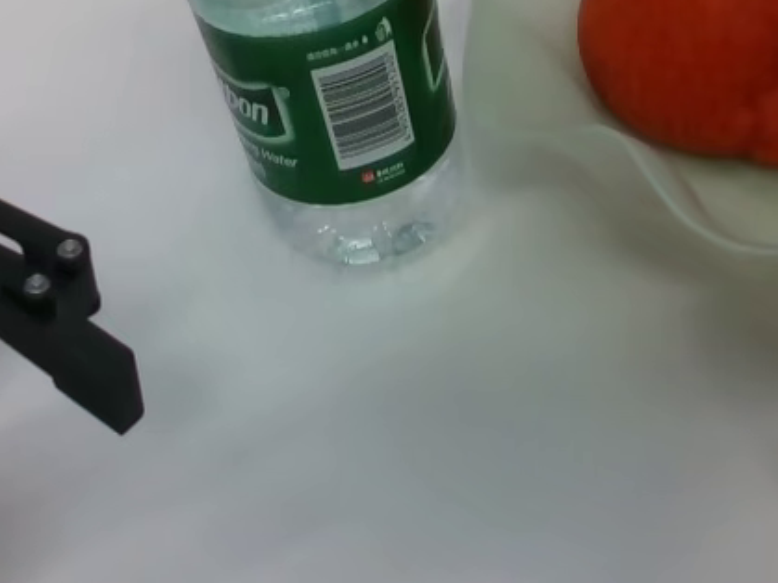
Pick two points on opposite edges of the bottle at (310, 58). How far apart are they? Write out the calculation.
Physical size ~ 5.6 cm
Endpoints: (215, 73), (439, 38)
Size in pixels = sqrt((439 - 215)**2 + (73 - 38)**2) = 227 px
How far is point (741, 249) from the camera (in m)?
0.235
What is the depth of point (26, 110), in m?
0.401
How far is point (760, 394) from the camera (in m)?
0.269
